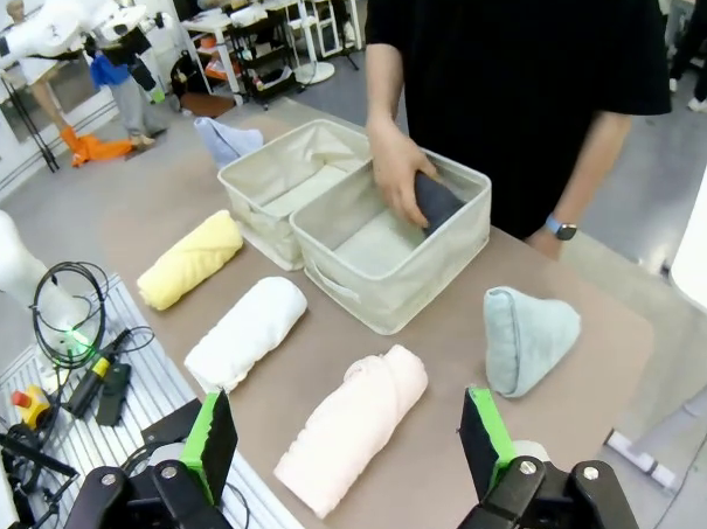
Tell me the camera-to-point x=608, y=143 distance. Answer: 60.8 centimeters
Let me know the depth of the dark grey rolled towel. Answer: 68.9 centimeters
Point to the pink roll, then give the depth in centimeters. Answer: x=352, y=433, 49.0 centimeters
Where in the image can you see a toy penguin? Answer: not in this picture
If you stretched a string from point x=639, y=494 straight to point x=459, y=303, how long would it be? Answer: 121.4 centimeters
